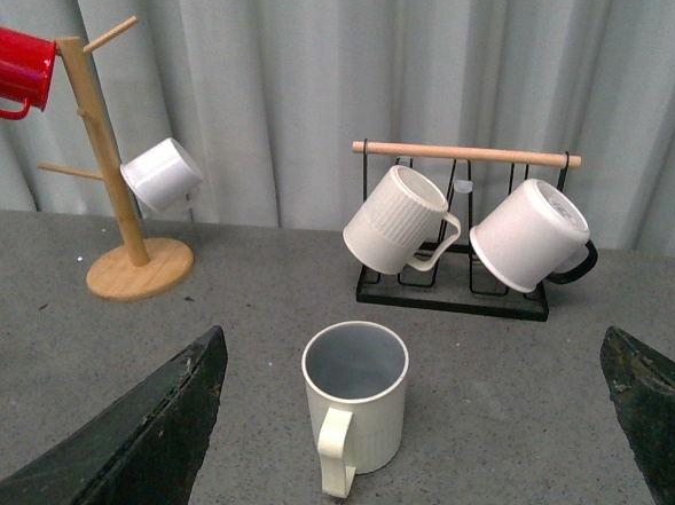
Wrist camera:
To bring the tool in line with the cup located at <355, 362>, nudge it left.
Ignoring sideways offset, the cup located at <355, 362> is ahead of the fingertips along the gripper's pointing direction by 8.1 in.
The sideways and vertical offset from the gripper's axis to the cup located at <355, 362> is 0.7 in to the left and 8.5 in down.
